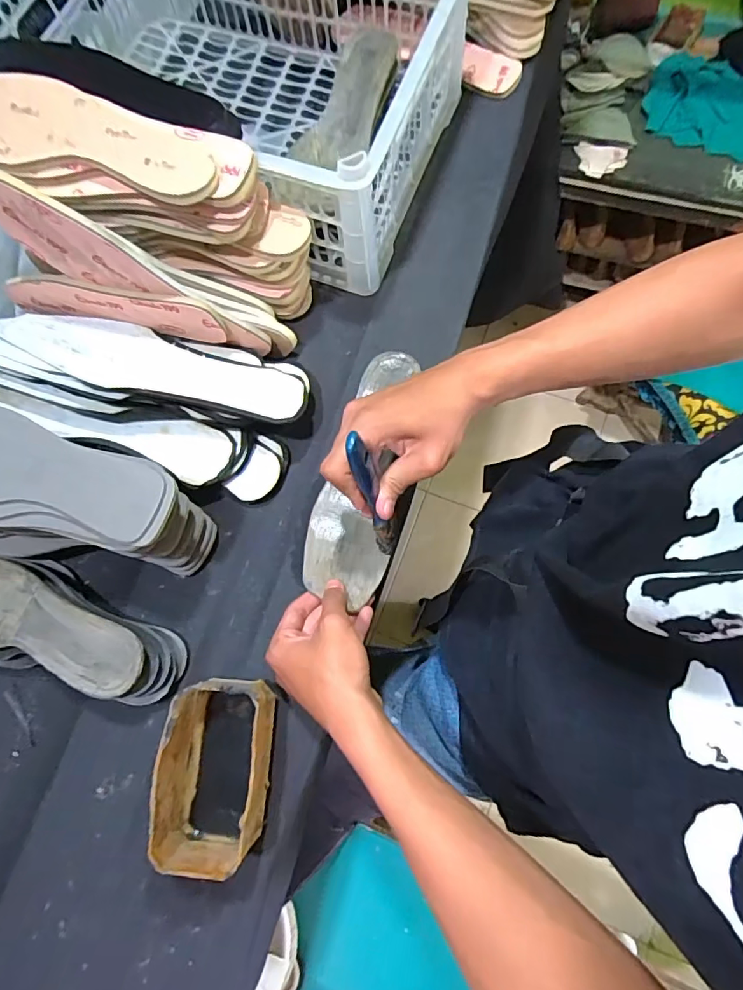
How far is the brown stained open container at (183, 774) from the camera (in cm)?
39.9
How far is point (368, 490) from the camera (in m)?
0.384
